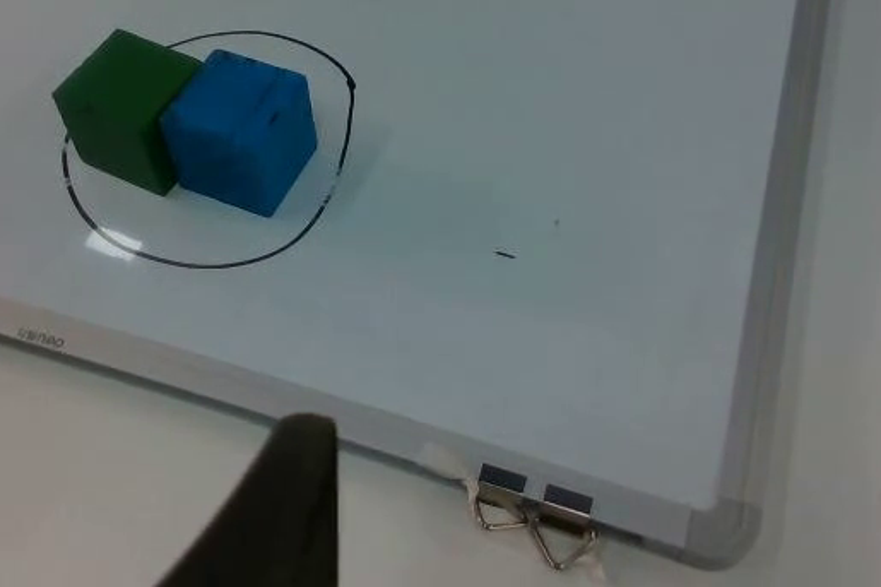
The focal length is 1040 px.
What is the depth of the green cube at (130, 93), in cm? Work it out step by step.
True size ≈ 6.7 cm
Endpoints: (101, 170), (150, 43)
Apparent size = √((150 − 101)² + (170 − 43)²) = 136 px
Depth = focal length × true size / apparent size = 1040 × 6.7 / 136 = 51.2 cm
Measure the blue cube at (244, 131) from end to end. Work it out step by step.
True size ≈ 7.2 cm
Endpoints: (169, 104), (309, 155)
Apparent size = √((309 − 169)² + (155 − 104)²) = 149 px
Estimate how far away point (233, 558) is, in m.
0.084
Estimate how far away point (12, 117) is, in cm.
54.5
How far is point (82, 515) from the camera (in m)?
0.408
